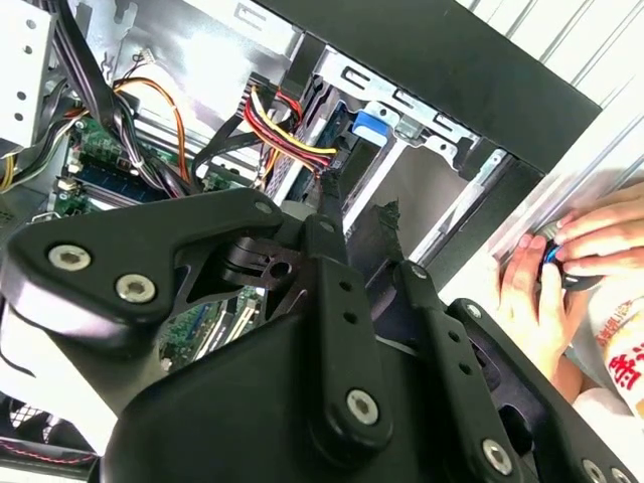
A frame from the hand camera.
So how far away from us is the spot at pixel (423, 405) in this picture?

7.9 cm.

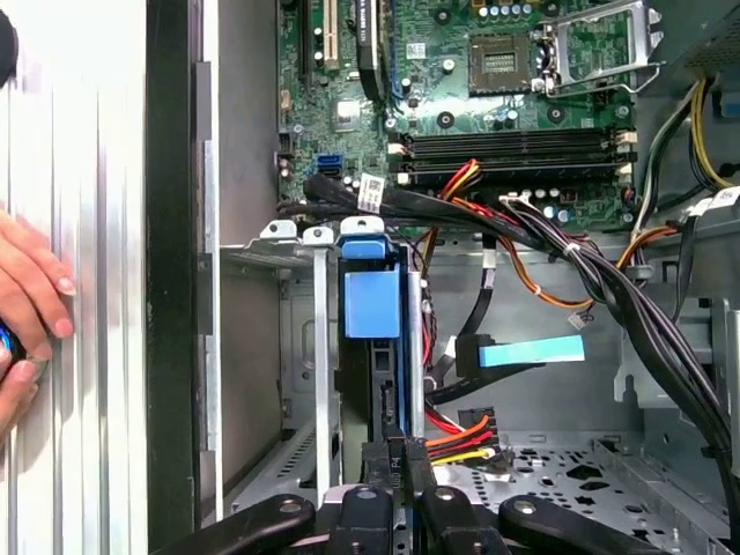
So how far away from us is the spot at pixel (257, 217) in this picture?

28.5 cm.

